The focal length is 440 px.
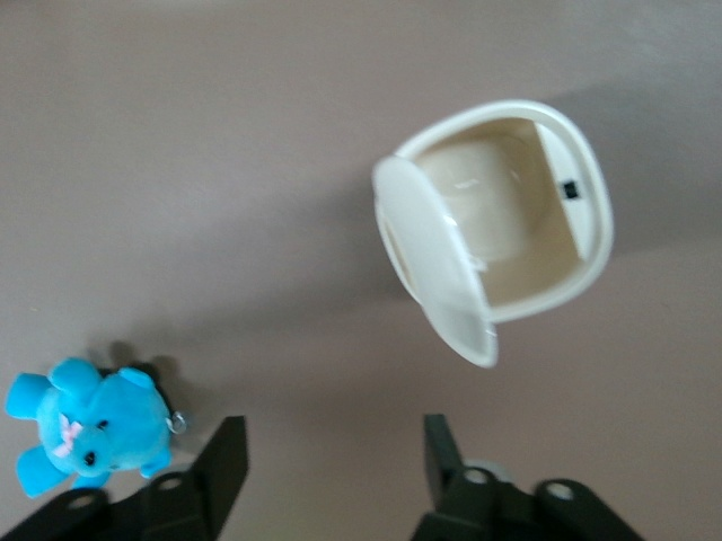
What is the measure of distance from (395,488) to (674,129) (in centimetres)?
46.0

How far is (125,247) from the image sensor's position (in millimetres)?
516

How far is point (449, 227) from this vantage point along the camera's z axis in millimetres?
229

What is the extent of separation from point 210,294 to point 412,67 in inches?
12.86

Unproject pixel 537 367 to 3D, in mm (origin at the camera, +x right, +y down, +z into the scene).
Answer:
(168, 95, 425)

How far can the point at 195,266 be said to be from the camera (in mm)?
497

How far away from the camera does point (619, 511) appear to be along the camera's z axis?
44.5 cm

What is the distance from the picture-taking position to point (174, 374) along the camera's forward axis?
0.56 m

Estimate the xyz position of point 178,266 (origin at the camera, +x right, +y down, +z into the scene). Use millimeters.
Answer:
(-217, -6, 503)

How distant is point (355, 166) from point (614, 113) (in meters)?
0.22

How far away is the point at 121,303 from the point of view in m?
0.54

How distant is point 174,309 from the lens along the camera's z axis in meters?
0.52

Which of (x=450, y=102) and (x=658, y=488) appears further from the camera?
(x=658, y=488)

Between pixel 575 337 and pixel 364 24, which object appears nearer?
pixel 364 24

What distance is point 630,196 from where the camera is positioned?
36.0 centimetres

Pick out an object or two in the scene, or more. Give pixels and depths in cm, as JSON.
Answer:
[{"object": "trash can", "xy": [507, 219], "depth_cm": 37.9}, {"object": "flat white lid", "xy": [434, 264], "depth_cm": 24.2}]

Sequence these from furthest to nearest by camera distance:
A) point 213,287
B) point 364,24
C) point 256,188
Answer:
point 213,287 > point 256,188 > point 364,24

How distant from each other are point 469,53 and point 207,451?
14.11 inches
